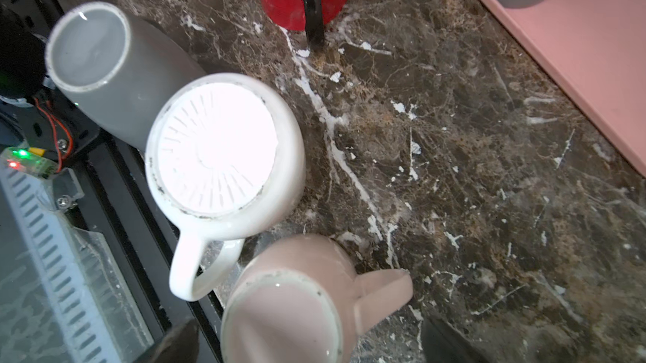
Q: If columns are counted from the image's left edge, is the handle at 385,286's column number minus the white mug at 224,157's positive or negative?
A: positive
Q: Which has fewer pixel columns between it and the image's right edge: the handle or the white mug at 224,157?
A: the handle
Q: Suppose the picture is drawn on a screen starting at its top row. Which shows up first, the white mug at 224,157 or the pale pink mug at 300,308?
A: the white mug
